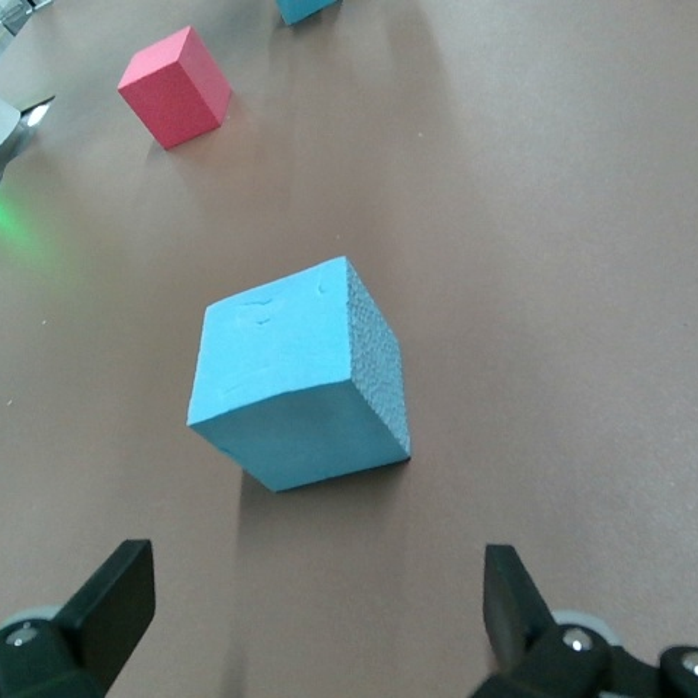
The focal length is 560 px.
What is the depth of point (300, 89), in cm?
44.6
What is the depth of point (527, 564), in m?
0.184
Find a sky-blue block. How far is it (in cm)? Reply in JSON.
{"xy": [297, 386], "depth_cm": 18.6}
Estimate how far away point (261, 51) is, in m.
0.523
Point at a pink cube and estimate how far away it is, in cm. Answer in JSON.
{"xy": [175, 86], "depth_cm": 44.0}
